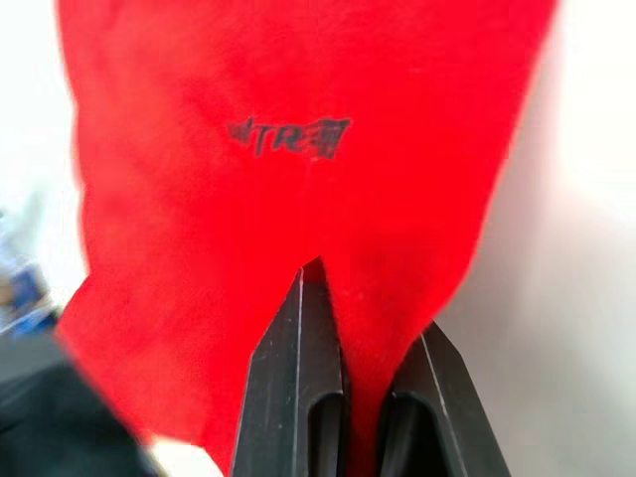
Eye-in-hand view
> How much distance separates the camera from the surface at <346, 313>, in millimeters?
66
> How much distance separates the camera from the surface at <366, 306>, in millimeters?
66
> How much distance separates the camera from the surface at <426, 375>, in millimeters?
59
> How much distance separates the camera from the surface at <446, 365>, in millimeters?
62
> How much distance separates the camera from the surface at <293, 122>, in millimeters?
102
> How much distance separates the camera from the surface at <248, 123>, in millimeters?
114
